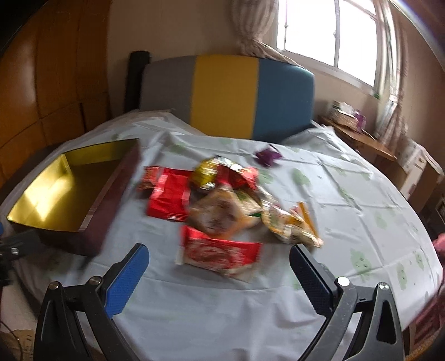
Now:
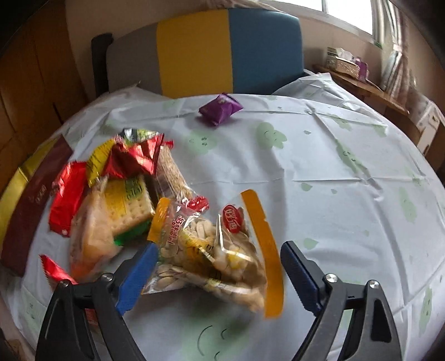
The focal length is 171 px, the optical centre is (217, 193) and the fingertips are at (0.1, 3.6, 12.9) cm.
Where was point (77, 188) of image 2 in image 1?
[181, 188]
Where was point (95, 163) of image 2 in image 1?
[206, 174]
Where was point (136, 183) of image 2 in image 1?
[240, 192]
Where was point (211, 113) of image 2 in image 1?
[265, 158]
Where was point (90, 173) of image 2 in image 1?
[201, 179]
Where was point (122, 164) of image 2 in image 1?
[233, 179]
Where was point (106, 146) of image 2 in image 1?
[212, 165]
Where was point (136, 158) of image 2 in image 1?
[246, 178]
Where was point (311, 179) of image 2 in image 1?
[324, 202]
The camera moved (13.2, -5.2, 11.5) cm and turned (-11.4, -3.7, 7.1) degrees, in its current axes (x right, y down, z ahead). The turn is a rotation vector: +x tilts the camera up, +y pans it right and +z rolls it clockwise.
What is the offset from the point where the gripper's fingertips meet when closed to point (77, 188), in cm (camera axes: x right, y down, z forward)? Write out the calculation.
Same point in image 1: (181, 188)
Lens distortion: too large to triangulate
Depth ≈ 16.5 cm
Right of the camera ≈ -18.1 cm
Down from the camera ≈ -0.6 cm
From the fingertips = (right, down, depth) - fingertips = (-18.1, -0.6, 16.5) - (0.1, 3.6, 12.9) = (-18.2, -4.2, 3.6) cm
Between the fingers? no
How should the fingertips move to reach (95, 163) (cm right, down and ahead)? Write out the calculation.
Same point in image 1: (206, 174)
Lens distortion: too large to triangulate
Depth ≈ 16.0 cm
Right of the camera ≈ -14.2 cm
Down from the camera ≈ -3.5 cm
From the fingertips = (right, down, depth) - fingertips = (-14.2, -3.5, 16.0) - (0.1, 3.6, 12.9) = (-14.3, -7.1, 3.1) cm
Between the fingers? no
